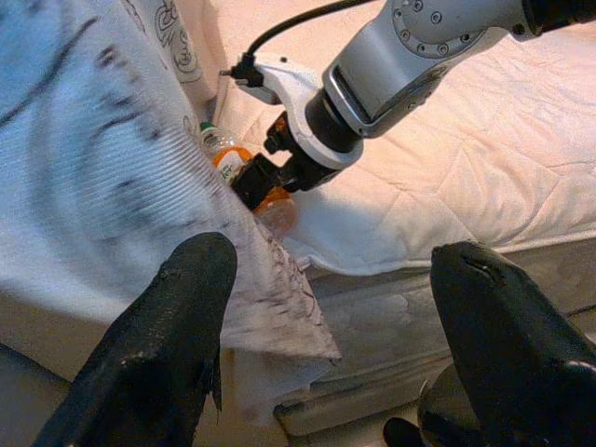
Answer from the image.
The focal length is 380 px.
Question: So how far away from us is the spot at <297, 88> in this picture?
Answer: About 24.6cm

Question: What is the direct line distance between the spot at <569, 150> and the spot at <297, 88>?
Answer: About 39.5cm

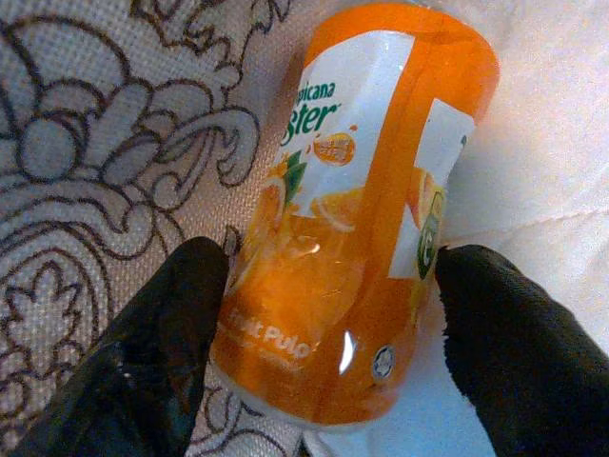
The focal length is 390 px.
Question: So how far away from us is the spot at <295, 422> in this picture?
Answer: About 8.2cm

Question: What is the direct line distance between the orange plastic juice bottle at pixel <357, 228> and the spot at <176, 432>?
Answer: About 5.3cm

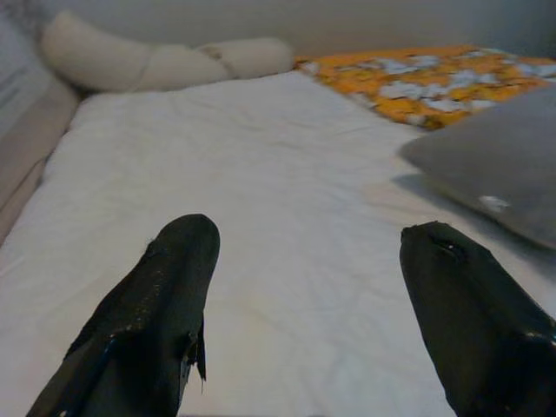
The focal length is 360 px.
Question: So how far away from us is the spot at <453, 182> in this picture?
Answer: About 45.0cm

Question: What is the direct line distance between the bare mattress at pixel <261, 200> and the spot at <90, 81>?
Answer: About 70.9cm

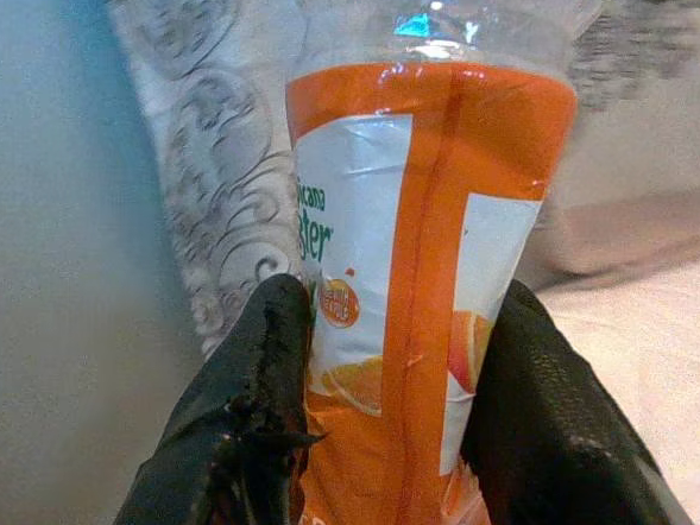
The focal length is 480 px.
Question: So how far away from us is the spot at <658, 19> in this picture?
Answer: About 43.1cm

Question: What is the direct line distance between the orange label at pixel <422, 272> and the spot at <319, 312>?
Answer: About 1.8cm

